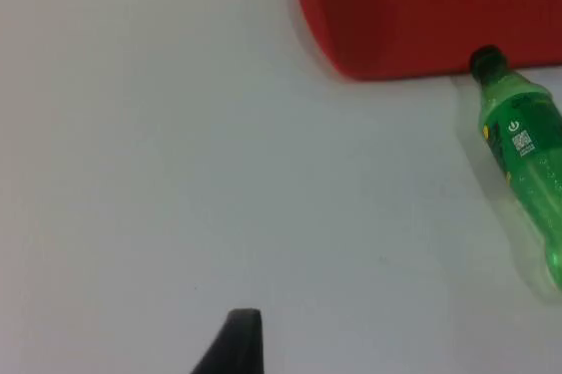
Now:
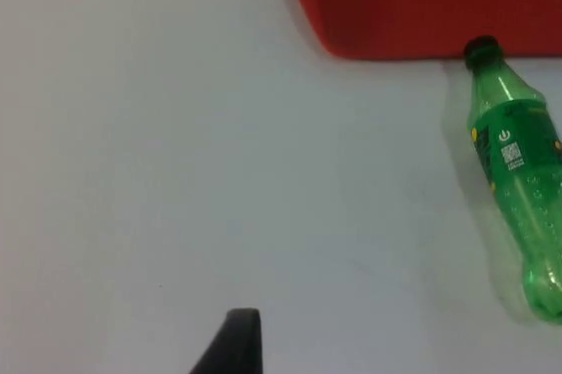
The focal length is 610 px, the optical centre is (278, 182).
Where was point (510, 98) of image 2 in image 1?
[516, 92]
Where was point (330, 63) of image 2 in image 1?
[343, 83]
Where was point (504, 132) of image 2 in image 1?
[513, 123]
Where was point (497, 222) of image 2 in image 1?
[517, 213]
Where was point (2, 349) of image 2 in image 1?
[42, 350]
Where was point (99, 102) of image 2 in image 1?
[129, 129]
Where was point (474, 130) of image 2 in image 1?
[485, 128]
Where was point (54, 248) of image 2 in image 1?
[90, 257]
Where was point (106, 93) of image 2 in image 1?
[135, 121]
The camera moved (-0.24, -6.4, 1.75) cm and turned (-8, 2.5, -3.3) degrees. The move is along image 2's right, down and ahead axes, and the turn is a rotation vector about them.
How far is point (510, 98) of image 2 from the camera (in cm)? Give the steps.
Same point in image 1: (516, 92)
Lens distortion: small
With the camera's turn undone = (516, 92) rotated by (8, -2.5, 3.3) degrees = (500, 18)
Parallax in y = 18 − 98 = -80 px
Pixels from centre = 18 − 182 = -164 px
Depth = (focal length × move down − pixels from centre × move ahead) / parallax = (610 × (-6.4) − (-164) × 1.75) / (-80) = (-3904 − (-287)) / (-80) = -3617 / (-80) = 45.2 cm
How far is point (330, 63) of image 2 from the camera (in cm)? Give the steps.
Same point in image 1: (343, 83)
Lens distortion: small
With the camera's turn undone = (343, 83) rotated by (8, -2.5, 3.3) degrees = (326, -3)
Parallax in y = -3 − 63 = -66 px
Pixels from centre = -3 − 182 = -185 px
Depth = (focal length × move down − pixels from centre × move ahead) / parallax = (610 × (-6.4) − (-185) × 1.75) / (-66) = (-3904 − (-323.75)) / (-66) = -3580.25 / (-66) = 54.2 cm
